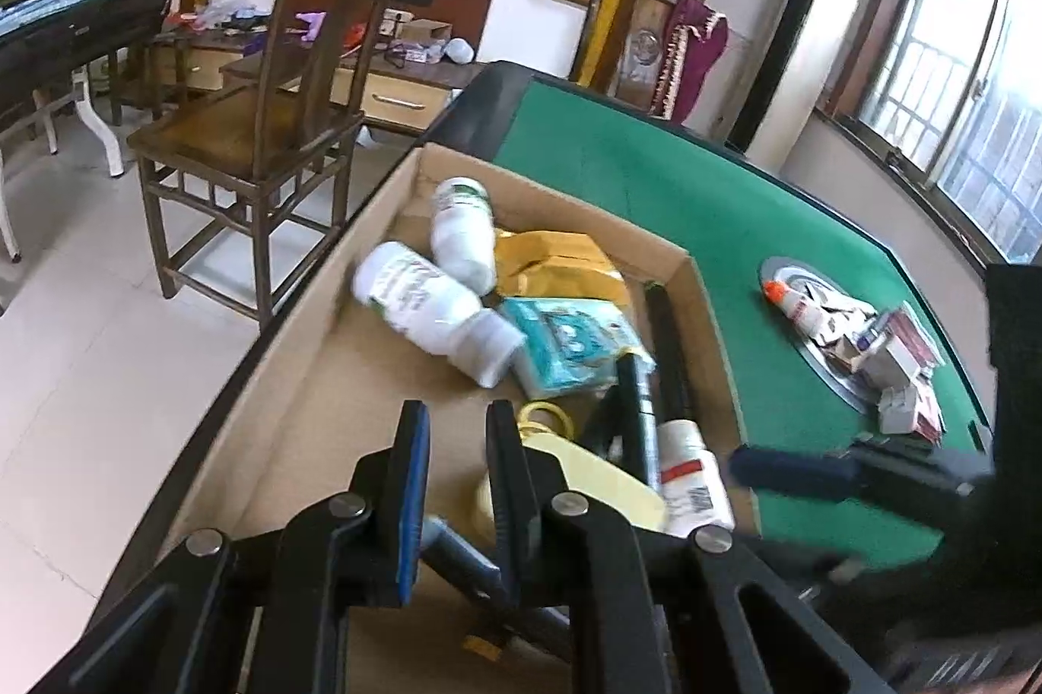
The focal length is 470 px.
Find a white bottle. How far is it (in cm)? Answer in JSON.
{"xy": [419, 299], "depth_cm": 20.6}
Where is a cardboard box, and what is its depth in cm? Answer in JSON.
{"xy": [322, 399], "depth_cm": 19.4}
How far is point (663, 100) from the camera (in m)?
1.163
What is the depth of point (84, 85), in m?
1.126
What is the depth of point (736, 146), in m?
1.758
